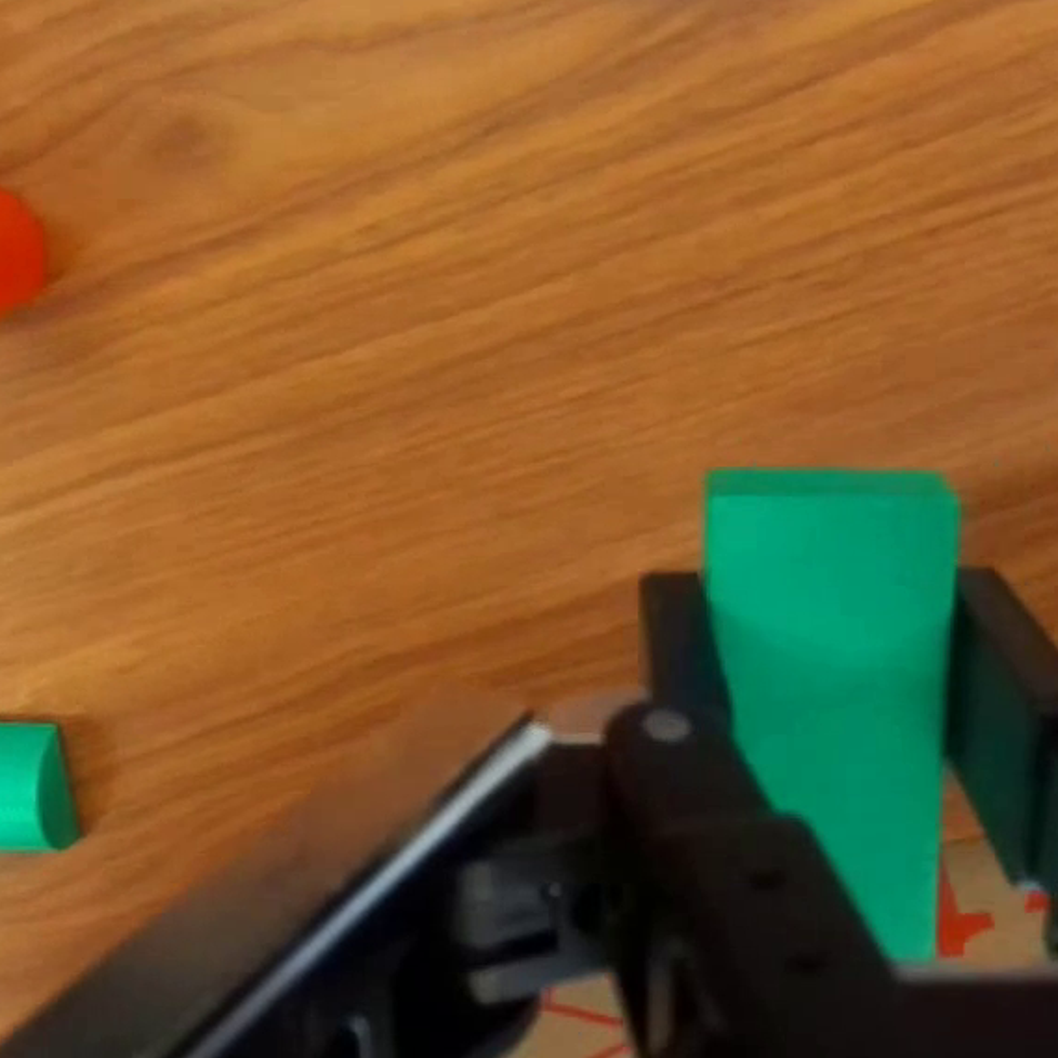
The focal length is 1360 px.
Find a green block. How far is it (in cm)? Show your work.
Location: (0, 783)
Edge pixels: (3, 722), (3, 850)
Size in the image = 850 - 722 = 128 px
Physical size: about 3.2 cm
Depth = focal length * physical size / size in the image = 1360 * 3.2 / 128 = 34.0 cm
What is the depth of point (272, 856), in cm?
10.6
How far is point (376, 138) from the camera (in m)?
0.294
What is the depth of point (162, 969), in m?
0.093
